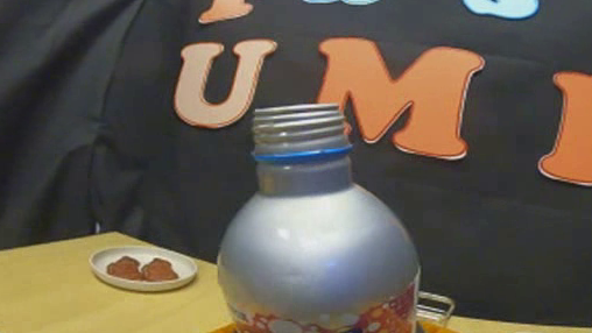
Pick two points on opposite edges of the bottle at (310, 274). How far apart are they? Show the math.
Physical span ≈ 6.4 cm
Edges: (218, 274), (420, 274)
Apparent span = 420 - 218 = 202 px
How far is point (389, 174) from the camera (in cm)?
79.4
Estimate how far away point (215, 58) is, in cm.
94.4
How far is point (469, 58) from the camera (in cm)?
72.2
